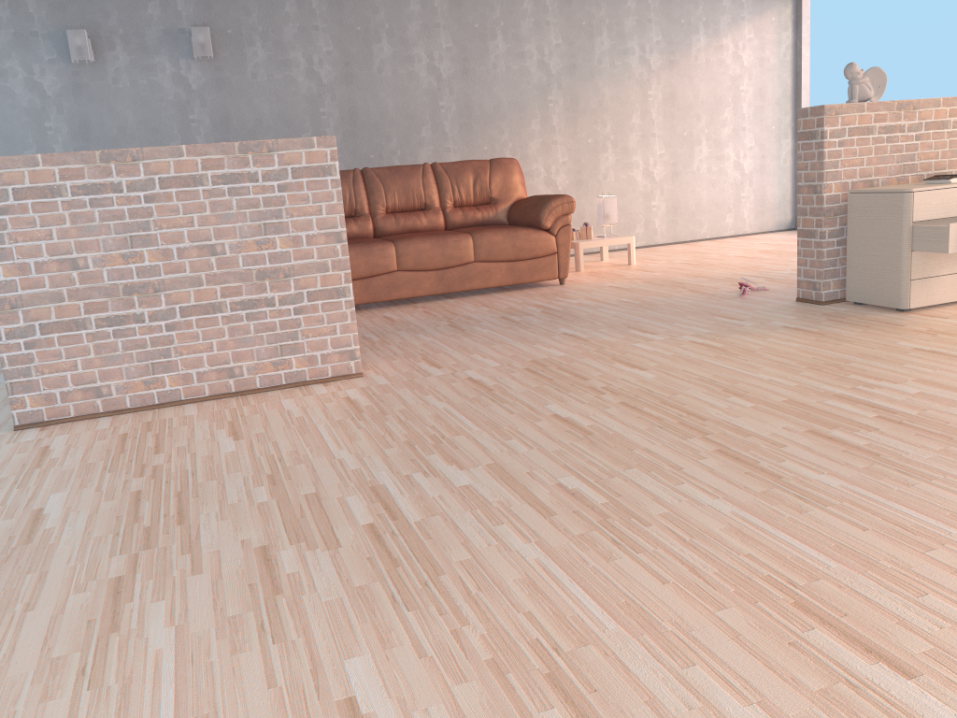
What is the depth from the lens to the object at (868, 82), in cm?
448.3
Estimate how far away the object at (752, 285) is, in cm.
520.2
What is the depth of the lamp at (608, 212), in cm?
706.2
